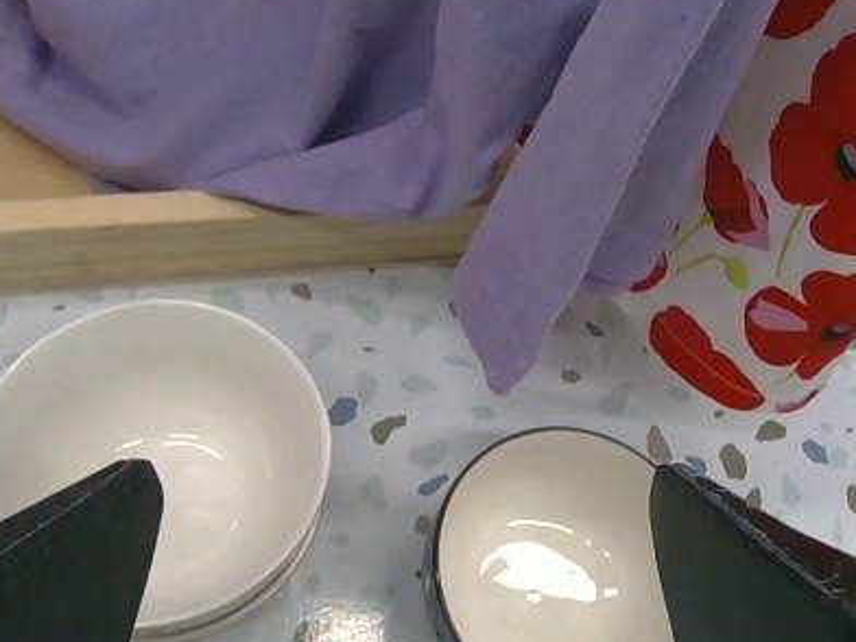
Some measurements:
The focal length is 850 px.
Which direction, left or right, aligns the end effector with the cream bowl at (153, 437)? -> Left.
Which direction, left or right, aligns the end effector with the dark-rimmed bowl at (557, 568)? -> Right.
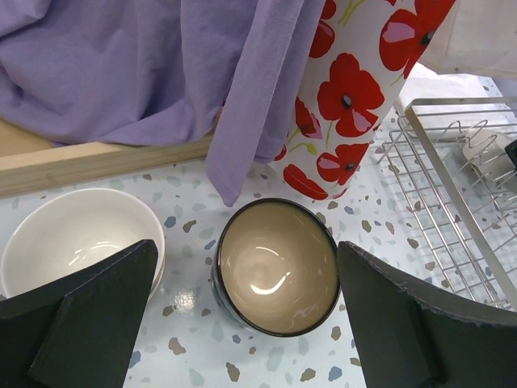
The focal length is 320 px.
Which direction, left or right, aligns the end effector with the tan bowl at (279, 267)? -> Right.
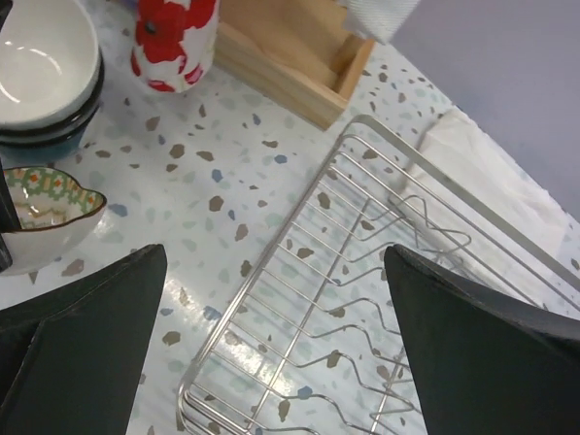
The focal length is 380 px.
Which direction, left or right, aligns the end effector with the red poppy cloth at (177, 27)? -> Left.
